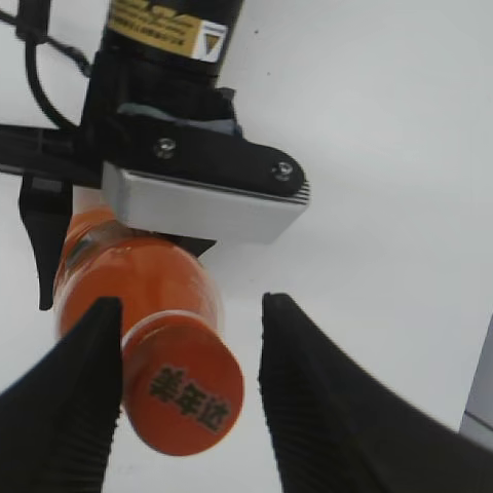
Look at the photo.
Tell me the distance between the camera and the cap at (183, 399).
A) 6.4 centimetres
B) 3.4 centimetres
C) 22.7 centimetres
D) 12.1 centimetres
D) 12.1 centimetres
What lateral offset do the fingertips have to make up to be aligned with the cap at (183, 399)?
left: 0.3 centimetres
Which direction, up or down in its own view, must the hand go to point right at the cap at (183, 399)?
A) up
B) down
B) down
